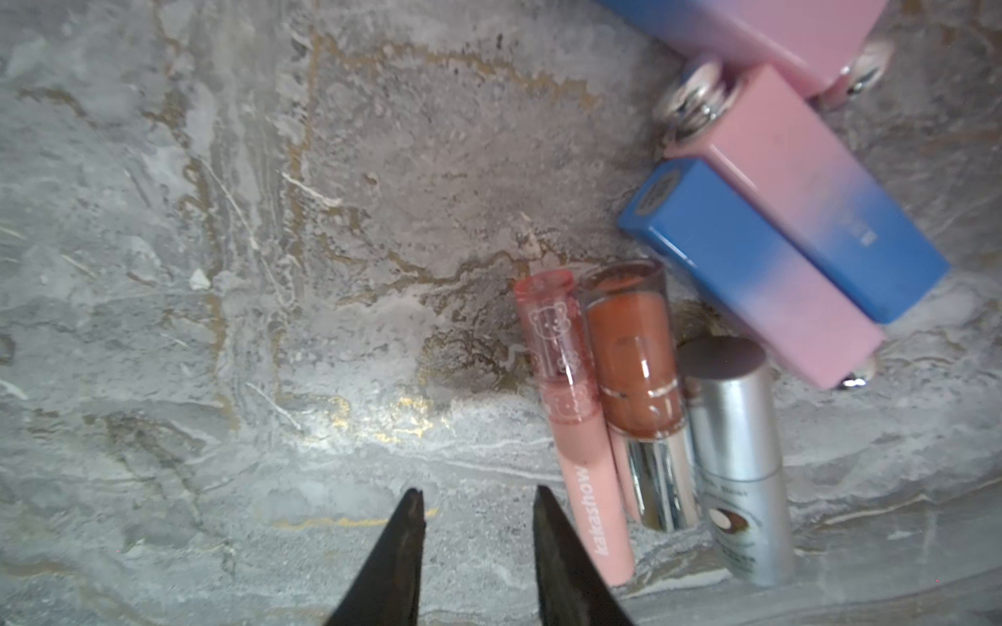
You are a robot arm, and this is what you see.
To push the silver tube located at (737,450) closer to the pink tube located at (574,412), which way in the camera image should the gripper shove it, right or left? Left.
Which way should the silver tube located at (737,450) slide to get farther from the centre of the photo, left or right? Right.
